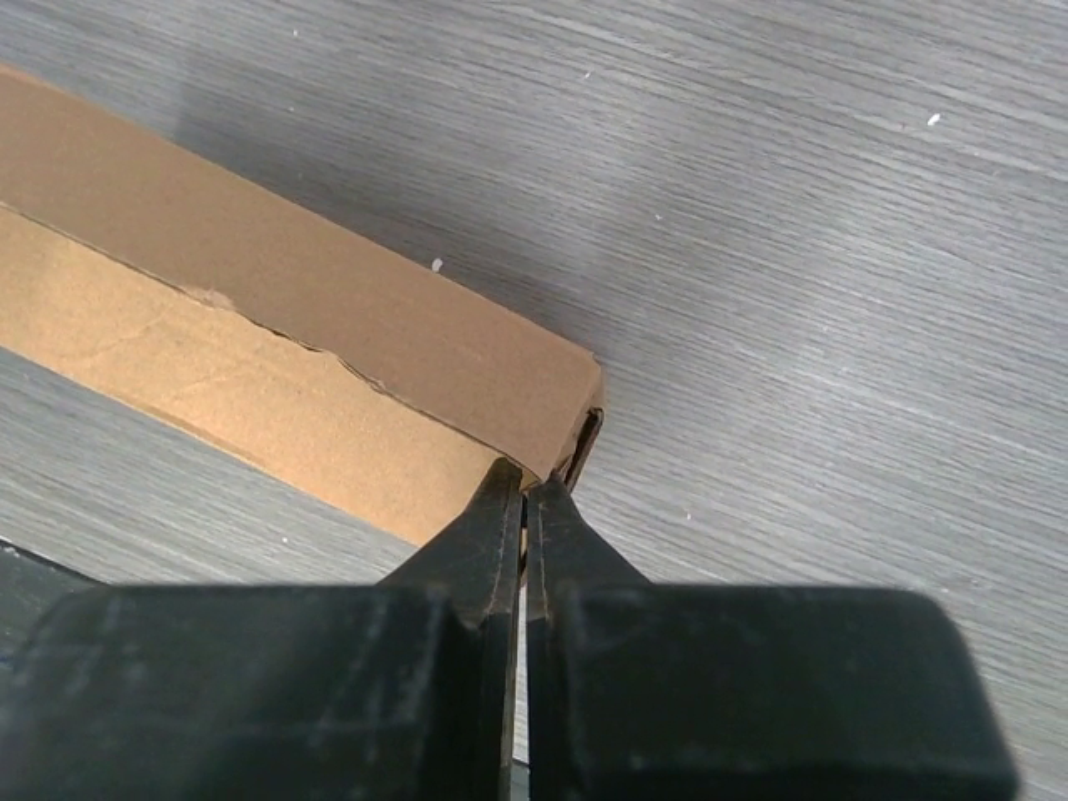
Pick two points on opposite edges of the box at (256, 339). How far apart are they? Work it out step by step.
Physical span ~ 6.5 cm
Edge pixels: (208, 441), (316, 215)
Span in pixels = sqrt((316 - 208)**2 + (441 - 215)**2) = 250 px
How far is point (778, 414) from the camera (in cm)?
23.5
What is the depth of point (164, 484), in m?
0.281
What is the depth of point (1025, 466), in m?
0.225
